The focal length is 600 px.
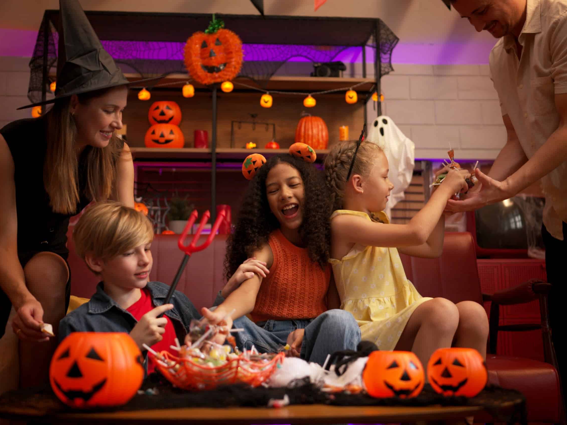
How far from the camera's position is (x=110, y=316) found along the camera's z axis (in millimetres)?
1603

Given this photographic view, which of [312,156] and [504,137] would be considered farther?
[504,137]

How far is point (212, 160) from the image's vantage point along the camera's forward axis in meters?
4.17

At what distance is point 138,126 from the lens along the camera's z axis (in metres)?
4.63

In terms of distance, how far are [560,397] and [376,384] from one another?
1.39m

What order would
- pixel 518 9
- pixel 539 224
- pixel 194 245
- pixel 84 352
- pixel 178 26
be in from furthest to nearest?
pixel 178 26 → pixel 539 224 → pixel 518 9 → pixel 194 245 → pixel 84 352

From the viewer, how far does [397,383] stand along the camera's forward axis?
1.06m

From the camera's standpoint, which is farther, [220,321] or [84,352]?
[220,321]

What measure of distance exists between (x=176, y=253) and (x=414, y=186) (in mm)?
2696

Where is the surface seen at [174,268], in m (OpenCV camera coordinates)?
(-0.47, 0.24, 2.61)

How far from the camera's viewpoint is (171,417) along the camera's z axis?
0.92 m

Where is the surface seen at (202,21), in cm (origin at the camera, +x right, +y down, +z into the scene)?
(-57, -134, 422)

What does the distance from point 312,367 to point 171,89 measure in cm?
373

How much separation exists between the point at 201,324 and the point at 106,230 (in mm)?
481

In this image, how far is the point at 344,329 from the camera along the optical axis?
1520 mm

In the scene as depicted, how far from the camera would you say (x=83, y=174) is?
72.9 inches

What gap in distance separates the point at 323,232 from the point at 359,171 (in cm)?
26

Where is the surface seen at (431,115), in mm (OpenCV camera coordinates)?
(1151, -757, 4742)

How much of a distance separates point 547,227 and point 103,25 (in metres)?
3.36

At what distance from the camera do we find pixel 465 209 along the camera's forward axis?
199 cm

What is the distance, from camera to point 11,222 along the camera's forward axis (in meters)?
1.66

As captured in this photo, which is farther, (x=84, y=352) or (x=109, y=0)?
(x=109, y=0)

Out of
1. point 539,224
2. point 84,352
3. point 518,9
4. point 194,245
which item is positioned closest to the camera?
point 84,352
